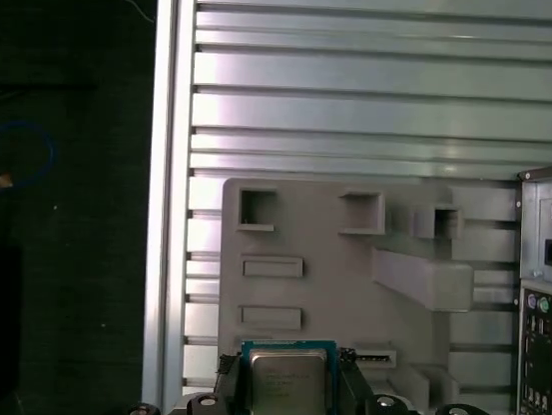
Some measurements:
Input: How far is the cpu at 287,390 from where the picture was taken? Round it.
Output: Its depth is about 15cm.
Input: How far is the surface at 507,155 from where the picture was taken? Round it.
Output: Its depth is about 39cm.
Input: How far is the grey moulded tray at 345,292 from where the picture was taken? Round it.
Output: Its depth is about 37cm.
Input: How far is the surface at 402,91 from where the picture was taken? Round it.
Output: Its depth is about 39cm.
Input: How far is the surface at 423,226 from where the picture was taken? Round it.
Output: Its depth is about 35cm.
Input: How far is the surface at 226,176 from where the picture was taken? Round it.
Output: Its depth is about 38cm.
